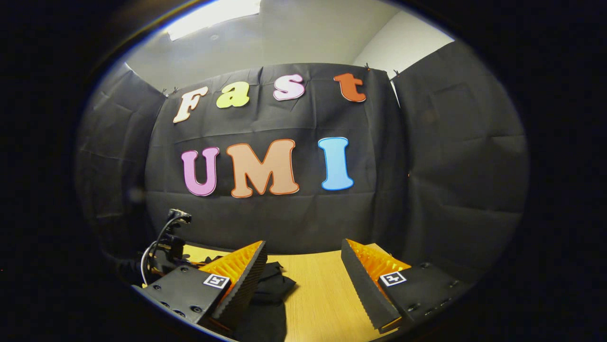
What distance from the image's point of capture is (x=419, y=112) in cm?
66.2

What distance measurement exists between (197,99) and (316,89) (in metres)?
0.814

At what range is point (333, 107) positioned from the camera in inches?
30.71

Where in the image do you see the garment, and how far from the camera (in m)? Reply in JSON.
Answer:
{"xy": [273, 285], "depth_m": 0.427}

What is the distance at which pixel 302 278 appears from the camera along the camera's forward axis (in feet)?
1.631

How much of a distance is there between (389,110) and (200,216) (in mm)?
1381

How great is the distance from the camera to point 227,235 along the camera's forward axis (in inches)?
30.40

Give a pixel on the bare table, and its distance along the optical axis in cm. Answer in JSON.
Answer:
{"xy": [322, 294], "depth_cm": 38.6}

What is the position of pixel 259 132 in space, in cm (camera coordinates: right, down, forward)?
(-21.1, -32.3, 77.1)

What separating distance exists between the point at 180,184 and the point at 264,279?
29.54 inches

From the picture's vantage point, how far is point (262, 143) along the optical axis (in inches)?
30.34

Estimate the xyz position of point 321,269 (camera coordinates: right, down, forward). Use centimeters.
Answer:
(9.1, 39.3, 56.1)

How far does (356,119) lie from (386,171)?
0.374 m

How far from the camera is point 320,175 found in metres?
0.781

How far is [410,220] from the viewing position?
804 millimetres

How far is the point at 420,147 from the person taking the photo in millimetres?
720
